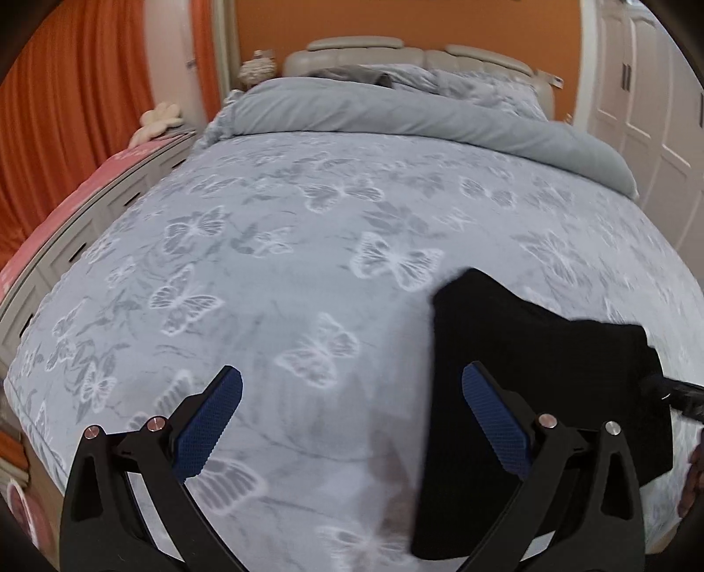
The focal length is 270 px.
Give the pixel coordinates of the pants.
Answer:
(528,343)

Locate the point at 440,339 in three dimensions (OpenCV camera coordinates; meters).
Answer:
(0.087, 0.051, 0.248)

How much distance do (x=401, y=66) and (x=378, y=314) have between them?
1.40 meters

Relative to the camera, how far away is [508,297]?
0.27 metres

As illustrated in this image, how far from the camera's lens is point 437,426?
0.608ft

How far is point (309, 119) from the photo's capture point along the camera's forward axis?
0.82 meters

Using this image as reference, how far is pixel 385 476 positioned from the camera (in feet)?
0.55

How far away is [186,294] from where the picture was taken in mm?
302

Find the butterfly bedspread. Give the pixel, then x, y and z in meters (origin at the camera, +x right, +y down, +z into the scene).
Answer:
(308, 273), at (-0.050, -0.015, 0.323)

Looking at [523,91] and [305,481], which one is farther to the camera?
[523,91]

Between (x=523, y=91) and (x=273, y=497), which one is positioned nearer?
(x=273, y=497)

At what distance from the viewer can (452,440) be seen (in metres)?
0.17

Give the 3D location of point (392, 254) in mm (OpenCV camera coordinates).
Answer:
(54, -40, 343)

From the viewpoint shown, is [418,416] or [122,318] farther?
[122,318]

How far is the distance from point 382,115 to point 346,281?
0.74 m

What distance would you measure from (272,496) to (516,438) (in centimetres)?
18.1

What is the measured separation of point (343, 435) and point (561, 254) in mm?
416

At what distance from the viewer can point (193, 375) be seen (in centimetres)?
22.6

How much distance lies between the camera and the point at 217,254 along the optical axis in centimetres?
35.6

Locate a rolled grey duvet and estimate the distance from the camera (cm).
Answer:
(396, 115), 76.5 cm
